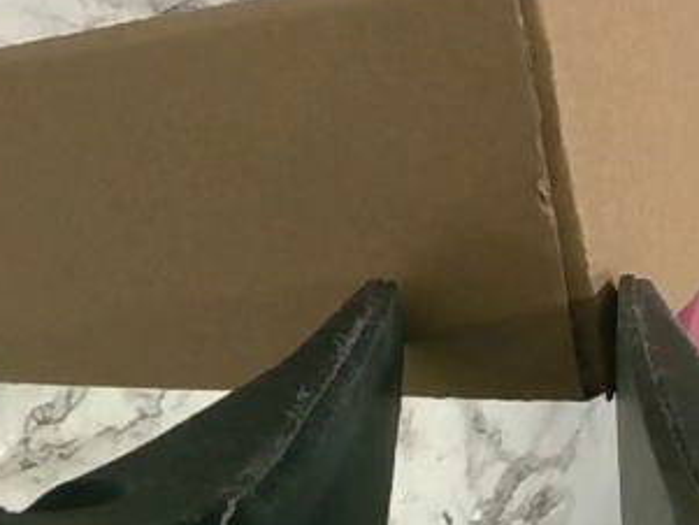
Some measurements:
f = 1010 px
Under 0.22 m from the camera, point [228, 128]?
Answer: yes
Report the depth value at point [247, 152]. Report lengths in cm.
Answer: Close to 16.2 cm.
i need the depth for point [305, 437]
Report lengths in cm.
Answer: Around 9.1 cm.
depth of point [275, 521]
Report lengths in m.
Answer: 0.074 m, roughly.
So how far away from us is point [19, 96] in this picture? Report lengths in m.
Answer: Its depth is about 0.186 m.
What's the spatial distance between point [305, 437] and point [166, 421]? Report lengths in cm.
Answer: I'd say 24.0 cm.
